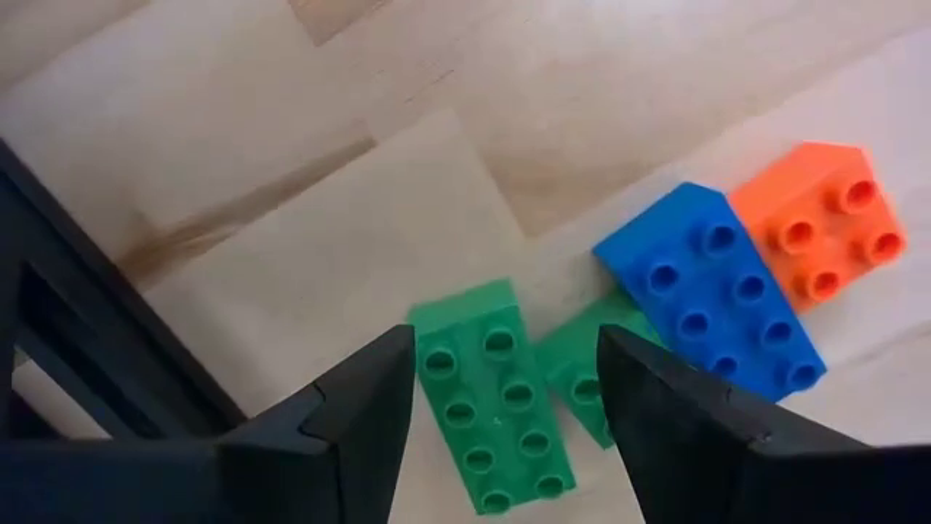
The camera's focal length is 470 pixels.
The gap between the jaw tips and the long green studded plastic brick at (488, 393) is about 0.7 in.
